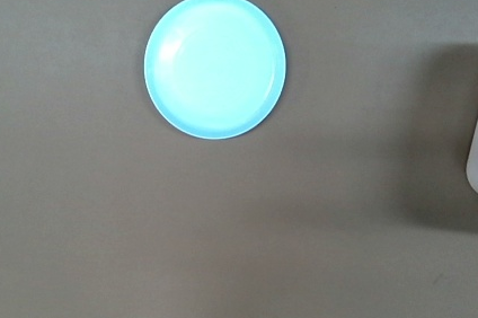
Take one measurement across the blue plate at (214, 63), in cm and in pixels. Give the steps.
Physical size ≈ 18.5 cm
Edge pixels: (144, 65), (285, 65)
Size in the image = 285 - 144 = 141 px
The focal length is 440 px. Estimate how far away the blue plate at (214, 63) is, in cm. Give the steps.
Depth = focal length * physical size / size in the image = 440 * 18.5 / 141 = 57.7 cm
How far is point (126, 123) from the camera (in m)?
0.609
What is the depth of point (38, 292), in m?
0.673
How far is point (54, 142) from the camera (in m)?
0.617
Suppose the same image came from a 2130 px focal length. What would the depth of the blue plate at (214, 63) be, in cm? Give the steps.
Depth = focal length * physical size / size in the image = 2130 * 18.5 / 141 = 279.5 cm
